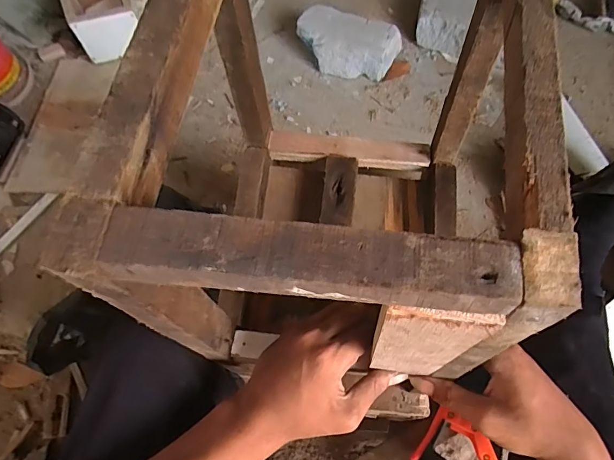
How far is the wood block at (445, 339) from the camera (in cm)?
26.2
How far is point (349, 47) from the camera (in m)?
0.87
